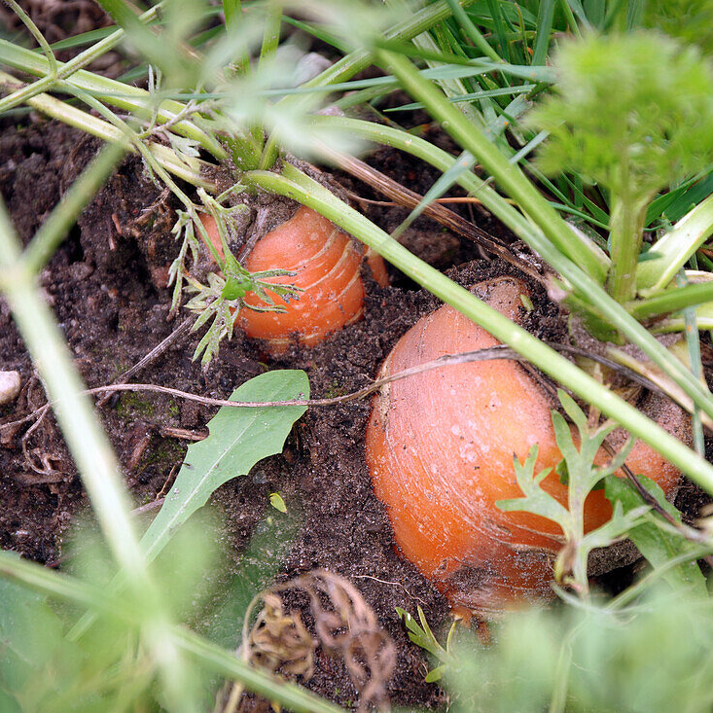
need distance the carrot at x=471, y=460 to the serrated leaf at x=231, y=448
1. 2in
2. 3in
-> 1
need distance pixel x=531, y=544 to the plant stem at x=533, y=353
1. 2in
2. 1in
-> 1
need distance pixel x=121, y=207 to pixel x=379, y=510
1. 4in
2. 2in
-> 1
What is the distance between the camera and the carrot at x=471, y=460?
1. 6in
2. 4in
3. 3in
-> 1
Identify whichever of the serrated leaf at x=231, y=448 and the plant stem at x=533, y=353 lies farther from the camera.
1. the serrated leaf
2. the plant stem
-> 1
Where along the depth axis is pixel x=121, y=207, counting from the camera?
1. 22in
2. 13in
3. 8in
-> 3
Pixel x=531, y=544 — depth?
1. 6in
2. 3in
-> 1
